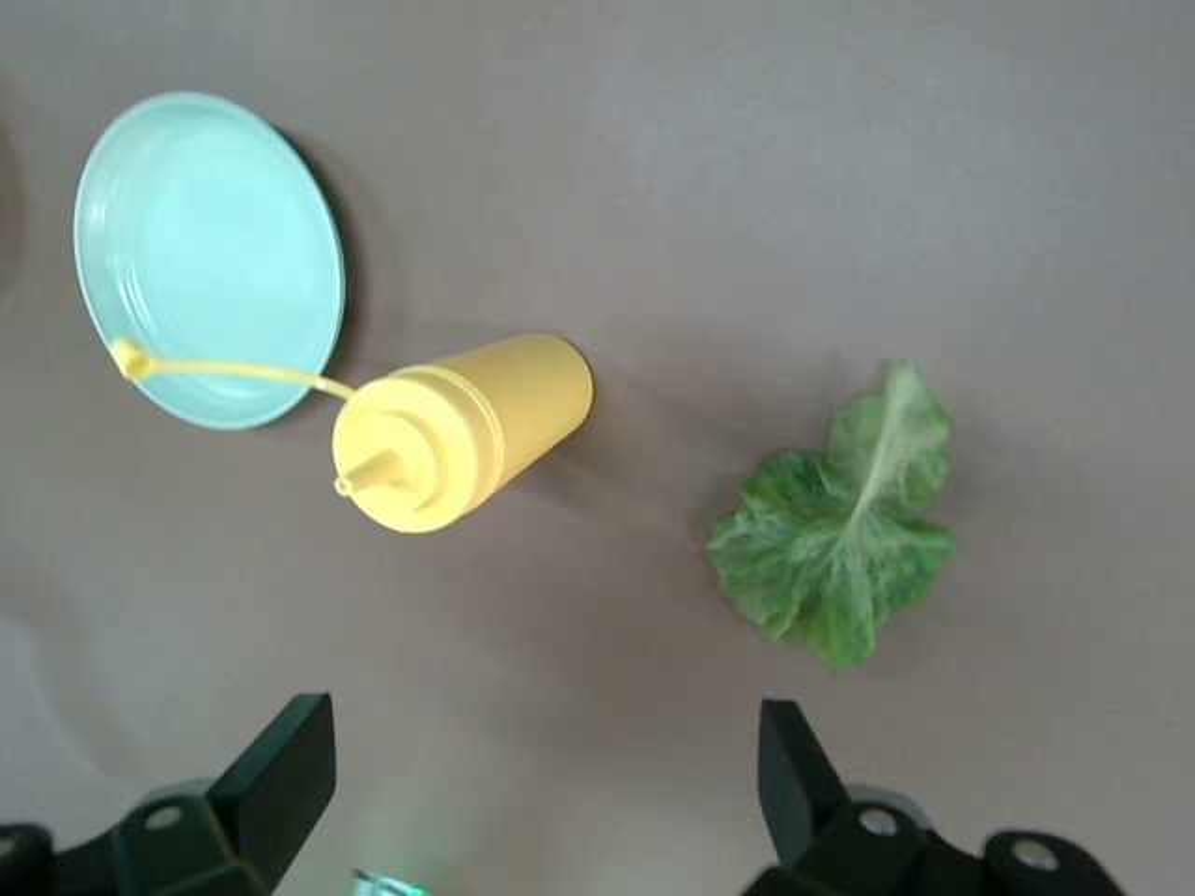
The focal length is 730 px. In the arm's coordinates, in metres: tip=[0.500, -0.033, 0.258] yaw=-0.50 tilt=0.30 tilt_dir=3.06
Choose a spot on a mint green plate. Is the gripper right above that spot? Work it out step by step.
Mint green plate: pixel (204, 252)
Where the gripper would land: (706, 449)
Error right in the picture ≈ -0.325 m
Error up in the picture ≈ 0.114 m
Picture right, in the arm's axes = (cos(yaw), sin(yaw)) = (cos(-0.50), sin(-0.50)) = (0.878, -0.479)
Picture up, in the arm's axes = (-sin(yaw), cos(yaw)) = (0.479, 0.878)
Move = error right × picture right + error up × picture up = -0.325 × (0.878, -0.479) + 0.114 × (0.479, 0.878) = (-0.231, 0.256) m
Target = tip + move = (0.500, -0.033) + (-0.231, 0.256) = (0.269, 0.223) m
Length of the move = √((-0.231)² + 0.256²) = 0.345 m
Lined up (within 0.02 m)? 0.345 ≥ 0.02, so no
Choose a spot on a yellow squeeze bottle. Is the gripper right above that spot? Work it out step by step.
Yellow squeeze bottle: pixel (460, 434)
Where the gripper would land: (706, 449)
Error right in the picture ≈ -0.069 m
Error up in the picture ≈ 0.041 m
Picture right, in the arm's axes = (cos(yaw), sin(yaw)) = (cos(-0.50), sin(-0.50)) = (0.878, -0.479)
Picture up, in the arm's axes = (-sin(yaw), cos(yaw)) = (0.479, 0.878)
Move = error right × picture right + error up × picture up = -0.069 × (0.878, -0.479) + 0.041 × (0.479, 0.878) = (-0.041, 0.069) m
Target = tip + move = (0.500, -0.033) + (-0.041, 0.069) = (0.459, 0.036) m
Length of the move = √((-0.041)² + 0.069²) = 0.080 m
Lined up (within 0.02 m)? 0.080 ≥ 0.02, so no
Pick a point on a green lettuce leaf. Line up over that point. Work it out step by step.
Green lettuce leaf: pixel (841, 540)
Where the gripper would land: (706, 449)
Error right in the picture ≈ 0.076 m
Error up in the picture ≈ -0.041 m
Picture right, in the arm's axes = (cos(yaw), sin(yaw)) = (cos(-0.50), sin(-0.50)) = (0.878, -0.479)
Picture up, in the arm's axes = (-sin(yaw), cos(yaw)) = (0.479, 0.878)
Move = error right × picture right + error up × picture up = 0.076 × (0.878, -0.479) + (-0.041) × (0.479, 0.878) = (0.047, -0.072) m
Target = tip + move = (0.500, -0.033) + (0.047, -0.072) = (0.547, -0.105) m
Length of the move = √(0.047² + (-0.072)²) = 0.086 m
Lined up before moving (within 0.02 m)? 0.086 ≥ 0.02, so no
